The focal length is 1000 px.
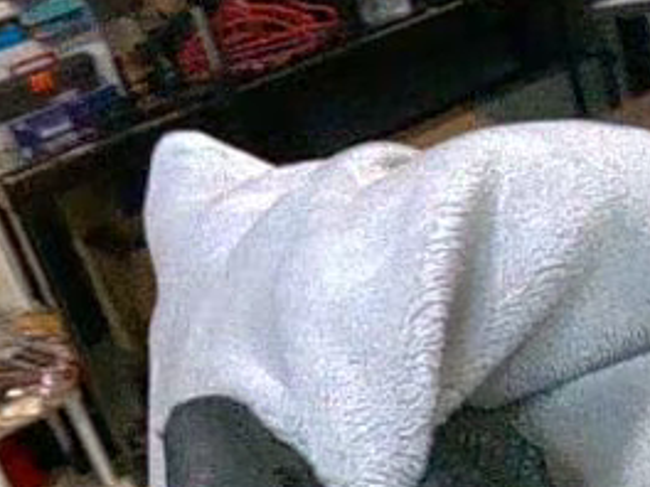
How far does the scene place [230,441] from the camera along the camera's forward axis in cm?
8.3

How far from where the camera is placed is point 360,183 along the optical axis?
0.102 metres

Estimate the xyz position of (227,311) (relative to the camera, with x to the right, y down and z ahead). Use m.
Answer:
(-0.010, 0.007, 0.106)

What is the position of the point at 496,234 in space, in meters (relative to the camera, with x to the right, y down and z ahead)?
(0.015, -0.001, 0.088)

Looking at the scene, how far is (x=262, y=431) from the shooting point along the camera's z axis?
0.085 metres

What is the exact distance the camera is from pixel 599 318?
0.297 feet

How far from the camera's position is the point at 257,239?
0.354 ft

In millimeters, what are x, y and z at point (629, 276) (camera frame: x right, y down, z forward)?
(27, 3, 91)

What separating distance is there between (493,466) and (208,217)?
79mm

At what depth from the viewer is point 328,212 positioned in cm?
9.9

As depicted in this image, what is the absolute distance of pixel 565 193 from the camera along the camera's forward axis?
3.50 inches

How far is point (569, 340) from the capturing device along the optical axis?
0.090 meters

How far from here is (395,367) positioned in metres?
0.079
